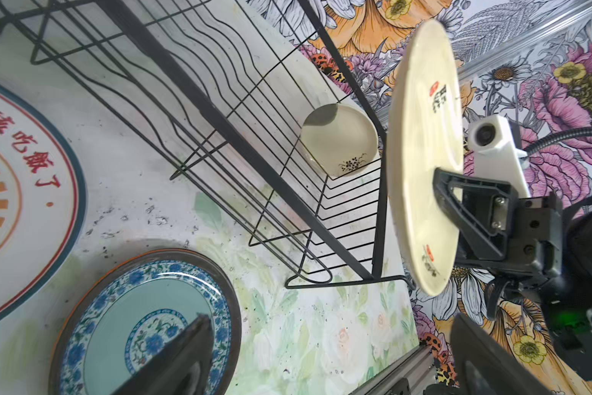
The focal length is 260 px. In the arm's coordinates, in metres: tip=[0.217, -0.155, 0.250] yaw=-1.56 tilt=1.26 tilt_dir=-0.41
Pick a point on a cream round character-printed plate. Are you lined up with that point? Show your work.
Cream round character-printed plate: at (425, 115)
Spot straight below the gripper: (111, 353)
Error right in the image: about 0.056 m
Error up in the image: about 0.128 m
Image right, in the arm's axes = (cos(yaw), sin(yaw)) = (cos(-1.56), sin(-1.56)) = (0.011, -1.000)
Image up, in the arm's axes = (-sin(yaw), cos(yaw)) = (1.000, 0.011)
Move = error right * image right + error up * image up = 0.056 * (0.011, -1.000) + 0.128 * (1.000, 0.011) = (0.129, -0.055) m
New position = tip + move = (0.217, -0.155) + (0.129, -0.055) = (0.346, -0.210) m
Length of the move = sqrt(0.129^2 + (-0.055)^2) = 0.140 m
Lined up (within 0.02 m)? 0.140 >= 0.02, so no
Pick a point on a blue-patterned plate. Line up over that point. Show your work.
Blue-patterned plate: at (168, 285)
Spot straight below the gripper: (111, 353)
Error right in the image: about 0.028 m
Error up in the image: about 0.056 m
Image right, in the arm's axes = (cos(yaw), sin(yaw)) = (cos(-1.56), sin(-1.56)) = (0.011, -1.000)
Image up, in the arm's axes = (-sin(yaw), cos(yaw)) = (1.000, 0.011)
Move = error right * image right + error up * image up = 0.028 * (0.011, -1.000) + 0.056 * (1.000, 0.011) = (0.056, -0.027) m
New position = tip + move = (0.217, -0.155) + (0.056, -0.027) = (0.273, -0.182) m
Length of the move = sqrt(0.056^2 + (-0.027)^2) = 0.062 m
Lined up to begin with (within 0.02 m)? 0.062 >= 0.02, so no
